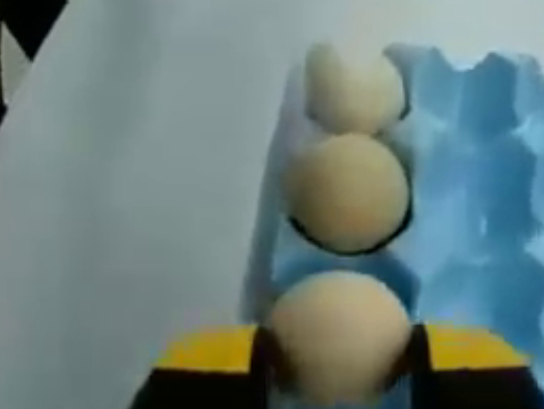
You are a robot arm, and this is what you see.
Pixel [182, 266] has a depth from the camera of 19.3 centimetres.
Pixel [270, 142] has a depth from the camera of 21.0 centimetres.
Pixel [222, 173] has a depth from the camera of 20.7 centimetres.
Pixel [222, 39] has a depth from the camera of 24.2 centimetres.
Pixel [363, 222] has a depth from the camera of 13.7 centimetres.
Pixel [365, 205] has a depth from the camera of 13.7 centimetres.
